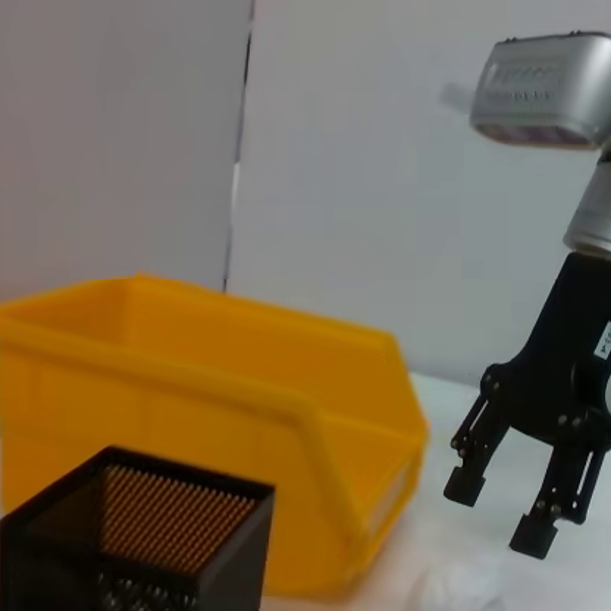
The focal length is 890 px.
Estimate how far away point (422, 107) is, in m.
0.807
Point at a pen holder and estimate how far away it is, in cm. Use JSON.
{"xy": [131, 561], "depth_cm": 28.8}
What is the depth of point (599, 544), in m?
0.585
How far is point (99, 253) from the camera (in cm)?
66.5
